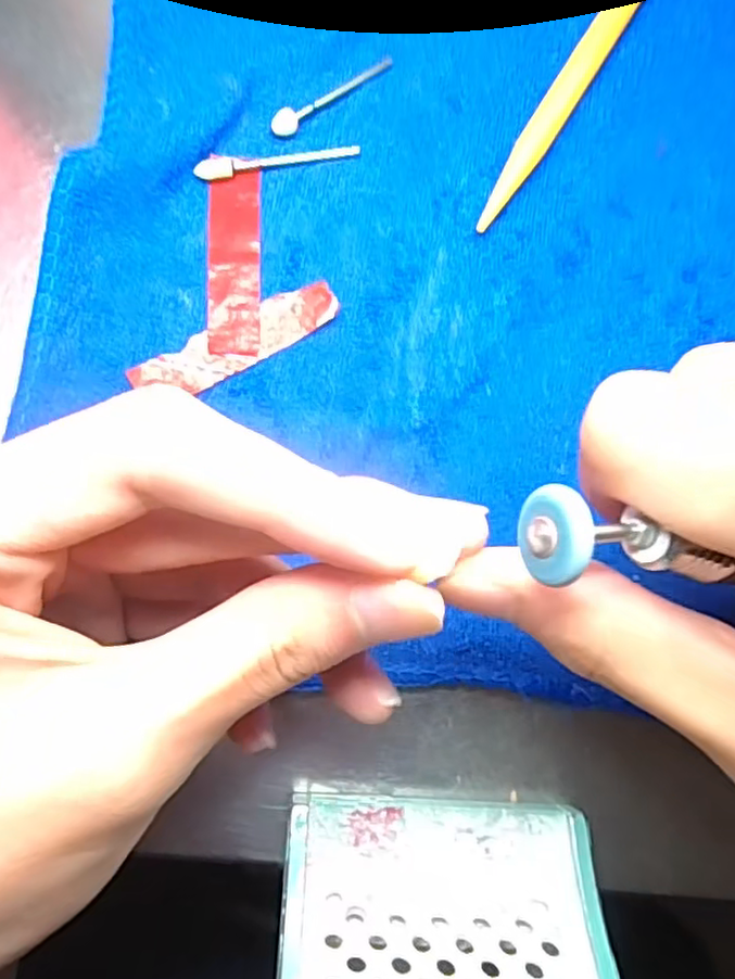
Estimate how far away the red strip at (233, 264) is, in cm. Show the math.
Opposite edges: (235, 174), (235, 356)
Physical size ≈ 4.9 cm
Apparent size = 356 − 174 = 182 px
Focal length ≈ 700 px
Distance from the camera = focal length × physical size / apparent size = 700 × 4.9 / 182 = 18.8 cm
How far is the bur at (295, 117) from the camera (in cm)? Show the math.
Opposite edges: (275, 136), (387, 57)
Physical size ≈ 3.9 cm
Apparent size = √((387 − 275)² + (136 − 57)²) = 137 px
Distance from the camera = focal length × physical size / apparent size = 700 × 3.9 / 137 = 19.9 cm
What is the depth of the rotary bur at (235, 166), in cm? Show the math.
Opposite edges: (194, 175), (359, 146)
Physical size ≈ 4.7 cm
Apparent size = √((359 − 194)² + (175 − 146)²) = 168 px
Distance from the camera = focal length × physical size / apparent size = 700 × 4.7 / 168 = 19.6 cm
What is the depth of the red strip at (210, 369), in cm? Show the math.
Opposite edges: (133, 387), (328, 285)
Physical size ≈ 5.9 cm
Apparent size = √((328 − 133)² + (387 − 285)²) = 220 px
Distance from the camera = focal length × physical size / apparent size = 700 × 5.9 / 220 = 18.8 cm
